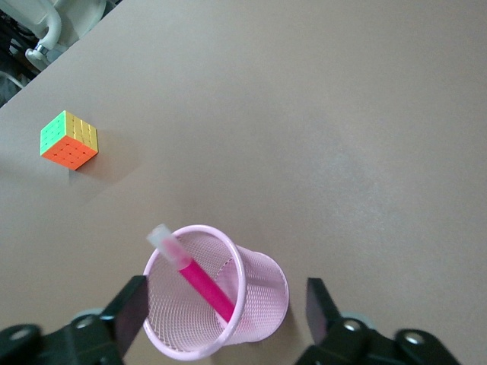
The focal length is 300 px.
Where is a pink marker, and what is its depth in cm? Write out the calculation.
Pixel: (161, 237)
Endpoints: (186, 279), (200, 266)
Size in the image = sqrt((200 - 186)**2 + (279 - 266)**2) = 19 px
Actual size ~ 1.3 cm
Depth = focal length * actual size / size in the image = 300 * 1.3 / 19 = 20.5 cm
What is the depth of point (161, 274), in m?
0.238
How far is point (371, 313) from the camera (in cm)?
23.4
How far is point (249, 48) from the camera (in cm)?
41.1
